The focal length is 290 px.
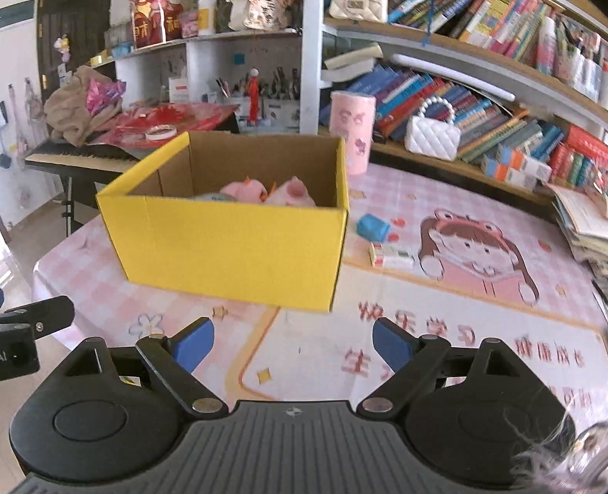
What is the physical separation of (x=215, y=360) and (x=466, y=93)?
0.729m

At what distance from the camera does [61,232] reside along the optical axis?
154.5 centimetres

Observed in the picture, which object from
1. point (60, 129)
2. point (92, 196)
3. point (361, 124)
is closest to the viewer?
point (361, 124)

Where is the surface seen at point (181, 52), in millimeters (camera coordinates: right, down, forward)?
(-502, -818, 929)

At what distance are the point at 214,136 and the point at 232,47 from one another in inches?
29.04

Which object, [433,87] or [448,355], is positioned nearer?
[448,355]

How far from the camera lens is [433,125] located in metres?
0.568

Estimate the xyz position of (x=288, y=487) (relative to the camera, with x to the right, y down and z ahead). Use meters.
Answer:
(-0.002, 0.038, 0.034)

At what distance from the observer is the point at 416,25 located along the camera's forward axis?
48.1 cm

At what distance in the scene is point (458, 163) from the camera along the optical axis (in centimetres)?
61.4

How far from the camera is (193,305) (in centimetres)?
28.6

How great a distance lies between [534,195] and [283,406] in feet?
2.524

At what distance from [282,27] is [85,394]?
79.5 centimetres

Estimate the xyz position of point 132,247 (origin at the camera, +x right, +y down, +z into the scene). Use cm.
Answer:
(-17.9, 0.0, 26.5)

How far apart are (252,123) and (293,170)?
47.2 cm

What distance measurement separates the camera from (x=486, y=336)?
0.885ft

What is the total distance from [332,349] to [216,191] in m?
0.319

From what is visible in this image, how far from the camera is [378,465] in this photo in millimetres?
39

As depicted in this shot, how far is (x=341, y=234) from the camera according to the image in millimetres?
231

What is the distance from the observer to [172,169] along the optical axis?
374mm

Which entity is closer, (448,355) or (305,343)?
(448,355)

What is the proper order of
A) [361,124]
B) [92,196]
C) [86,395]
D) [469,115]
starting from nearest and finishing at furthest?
[86,395]
[361,124]
[469,115]
[92,196]
